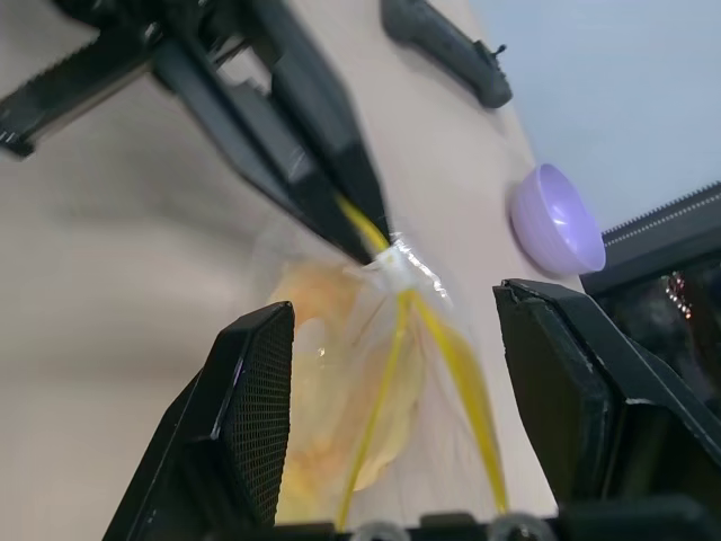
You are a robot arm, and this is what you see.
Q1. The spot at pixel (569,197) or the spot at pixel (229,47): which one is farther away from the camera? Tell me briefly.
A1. That would be the spot at pixel (569,197).

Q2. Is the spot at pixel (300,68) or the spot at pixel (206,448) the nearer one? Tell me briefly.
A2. That's the spot at pixel (206,448).

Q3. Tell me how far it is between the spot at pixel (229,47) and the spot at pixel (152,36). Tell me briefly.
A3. That's roughly 21 mm.

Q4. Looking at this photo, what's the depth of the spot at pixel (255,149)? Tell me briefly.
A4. Roughly 104 mm.

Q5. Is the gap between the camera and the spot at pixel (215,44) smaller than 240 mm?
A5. Yes.

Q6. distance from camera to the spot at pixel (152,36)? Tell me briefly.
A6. 112 mm.

